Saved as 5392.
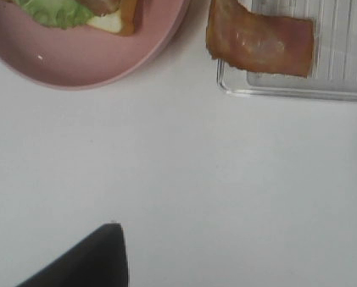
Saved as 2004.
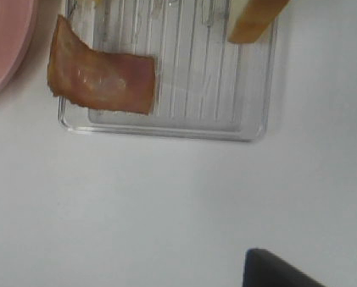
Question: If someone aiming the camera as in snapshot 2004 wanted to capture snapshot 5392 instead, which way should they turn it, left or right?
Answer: Left

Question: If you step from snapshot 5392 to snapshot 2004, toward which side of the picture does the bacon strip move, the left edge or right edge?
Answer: Left edge

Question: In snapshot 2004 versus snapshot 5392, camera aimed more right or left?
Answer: Right

